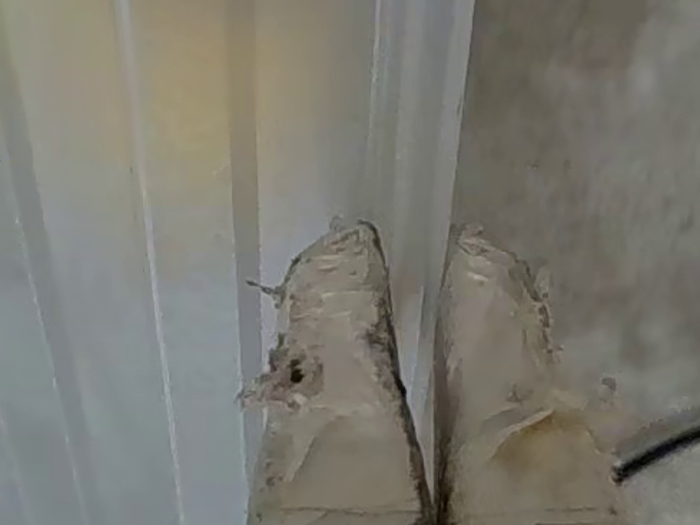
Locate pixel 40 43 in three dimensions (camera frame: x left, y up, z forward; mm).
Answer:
(62, 43, 183)

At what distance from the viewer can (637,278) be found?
261 mm

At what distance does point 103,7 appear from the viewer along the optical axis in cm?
18.6

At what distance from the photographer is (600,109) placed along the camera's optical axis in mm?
230

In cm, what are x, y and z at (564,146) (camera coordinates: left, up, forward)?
(-5.4, 2.9, 23.7)

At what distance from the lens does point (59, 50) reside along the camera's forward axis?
0.18 meters

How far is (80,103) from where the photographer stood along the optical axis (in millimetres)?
183

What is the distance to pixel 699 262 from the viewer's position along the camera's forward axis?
0.25 m

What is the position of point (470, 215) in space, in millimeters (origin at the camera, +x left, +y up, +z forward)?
(-33, 13, 254)

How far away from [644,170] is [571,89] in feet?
0.10

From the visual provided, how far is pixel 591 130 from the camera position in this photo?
0.23 metres

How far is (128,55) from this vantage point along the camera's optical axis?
18.4 cm

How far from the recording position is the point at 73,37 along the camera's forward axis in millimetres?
185
